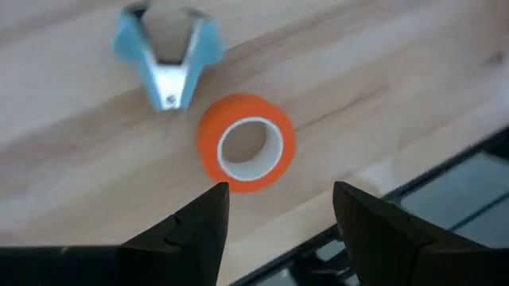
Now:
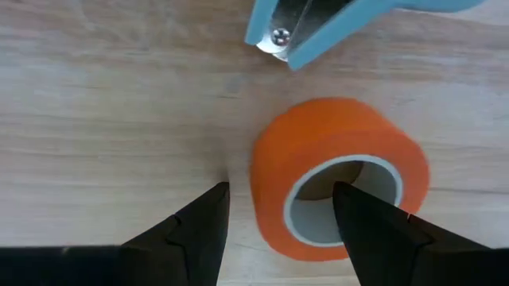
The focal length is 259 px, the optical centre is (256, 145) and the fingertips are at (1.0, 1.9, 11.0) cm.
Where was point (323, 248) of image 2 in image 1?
[262, 177]
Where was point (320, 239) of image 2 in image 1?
[257, 173]
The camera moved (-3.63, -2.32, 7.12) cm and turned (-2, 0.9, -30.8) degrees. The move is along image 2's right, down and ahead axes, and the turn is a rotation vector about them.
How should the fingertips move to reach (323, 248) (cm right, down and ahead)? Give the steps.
Match in image 1: (262, 177)
Lens distortion: small
With the camera's turn undone = (262, 177) rotated by (2, -0.9, 30.8) degrees = (243, 166)
Disparity in y = 166 - 248 = -82 px
Pixels from centre = 166 - 145 = 21 px
Depth = (focal length * move down - pixels from centre * move ahead) / disparity = (259 * (-2.32) - 21 * 7.12) / (-82) = (-600.88 - 149.52) / (-82) = -750.4 / (-82) = 9.2 cm
Right of the camera = (x - centre x) * depth / focal length = (323 - 256) * 9.2 / 259 = 2.4 cm
Down from the camera = (y - centre y) * depth / focal length = (248 - 145) * 9.2 / 259 = 3.7 cm
From the fingertips = (right, down, depth) - fingertips = (2.4, 3.7, 9.2) - (1.0, 1.9, 11.0) = (1.4, 1.8, -1.8) cm
Is that point where the fingertips would close? maybe
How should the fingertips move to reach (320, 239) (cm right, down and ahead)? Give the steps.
Match in image 1: (257, 173)
Lens distortion: small
With the camera's turn undone = (257, 173) rotated by (2, -0.9, 30.8) degrees = (241, 160)
Disparity in x = 241 - 320 = -79 px
Pixels from centre = 241 - 256 = -15 px
Depth = (focal length * move right - pixels from centre * move ahead) / disparity = (259 * (-3.63) - (-15) * 7.12) / (-79) = (-940.17 - (-106.8)) / (-79) = -833.37 / (-79) = 10.5 cm
Right of the camera = (x - centre x) * depth / focal length = (320 - 256) * 10.5 / 259 = 2.6 cm
Down from the camera = (y - centre y) * depth / focal length = (239 - 145) * 10.5 / 259 = 3.8 cm
From the fingertips = (right, down, depth) - fingertips = (2.6, 3.8, 10.5) - (1.0, 1.9, 11.0) = (1.6, 1.9, -0.5) cm
Is that point where the fingertips would close? maybe
